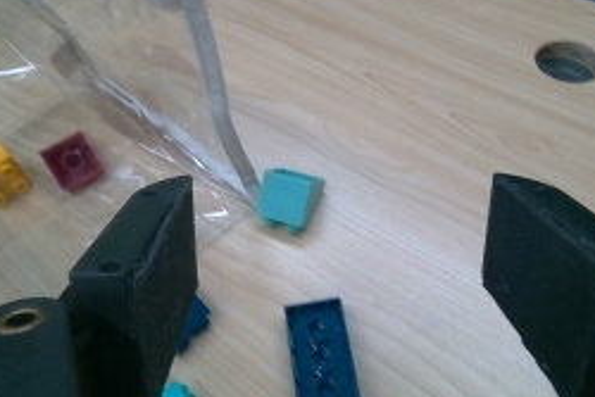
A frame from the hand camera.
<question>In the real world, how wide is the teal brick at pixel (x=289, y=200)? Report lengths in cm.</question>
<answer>3.5 centimetres</answer>
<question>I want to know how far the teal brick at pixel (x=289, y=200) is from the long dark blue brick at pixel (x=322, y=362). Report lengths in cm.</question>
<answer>9.6 centimetres</answer>
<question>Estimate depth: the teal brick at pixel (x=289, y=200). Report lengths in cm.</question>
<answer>31.5 centimetres</answer>
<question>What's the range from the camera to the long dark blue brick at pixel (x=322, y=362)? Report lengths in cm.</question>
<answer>26.8 centimetres</answer>
